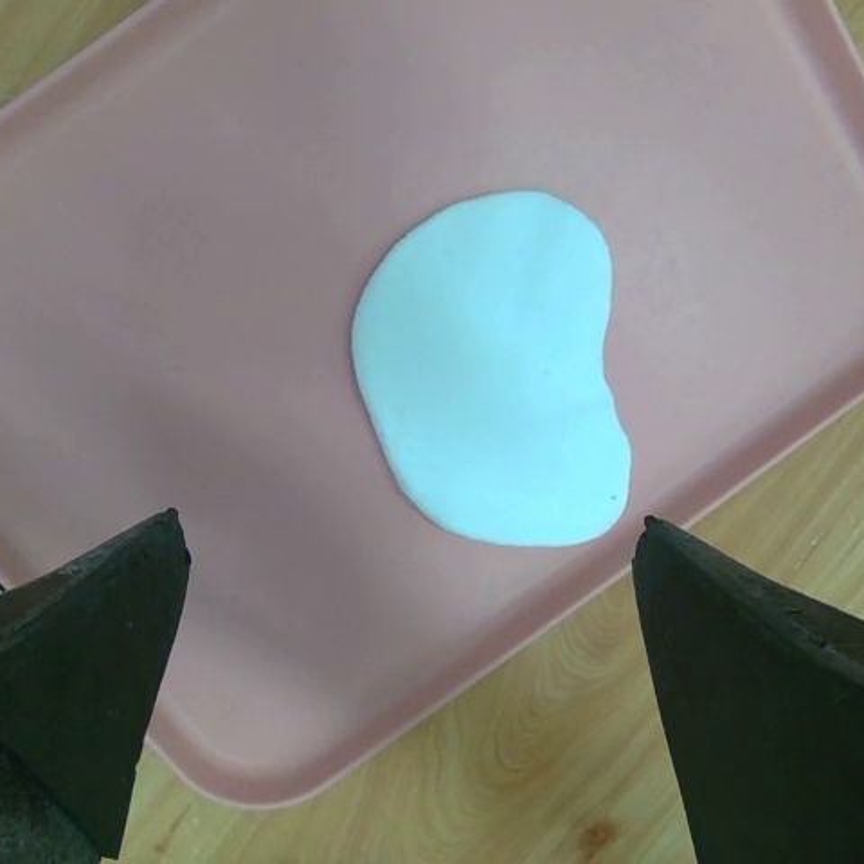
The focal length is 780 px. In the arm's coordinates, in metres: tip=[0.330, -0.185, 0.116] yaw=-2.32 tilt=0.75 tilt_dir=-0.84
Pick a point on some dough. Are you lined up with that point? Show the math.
Dough: at (485, 297)
Going straight down, the gripper lands at: (381, 449)
Gap right in the image ≈ 0.031 m
Gap up in the image ≈ 0.048 m
Image right, in the arm's axes = (cos(yaw), sin(yaw)) = (cos(-2.32), sin(-2.32)) = (-0.681, -0.732)
Image up, in the arm's axes = (-sin(yaw), cos(yaw)) = (0.732, -0.681)
Move = gap right * image right + gap up * image up = 0.031 * (-0.681, -0.732) + 0.048 * (0.732, -0.681) = (0.014, -0.055) m
Goal = tip + move = (0.330, -0.185) + (0.014, -0.055) = (0.344, -0.240) m
Distance to move = sqrt(0.014^2 + (-0.055)^2) = 0.057 m
Lined up (within 0.02 m)? 0.057 >= 0.02, so no
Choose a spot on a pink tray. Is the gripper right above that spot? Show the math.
Pink tray: at (76, 306)
Going straight down, the gripper lands at: (381, 449)
Gap right in the image ≈ -0.092 m
Gap up in the image ≈ 0.043 m
Image right, in the arm's axes = (cos(yaw), sin(yaw)) = (cos(-2.32), sin(-2.32)) = (-0.681, -0.732)
Image up, in the arm's axes = (-sin(yaw), cos(yaw)) = (0.732, -0.681)
Move = gap right * image right + gap up * image up = -0.092 * (-0.681, -0.732) + 0.043 * (0.732, -0.681) = (0.094, 0.038) m
Goal = tip + move = (0.330, -0.185) + (0.094, 0.038) = (0.424, -0.147) m
Distance to move = sqrt(0.094^2 + 0.038^2) = 0.101 m
Lined up (within 0.02 m)? 0.101 >= 0.02, so no
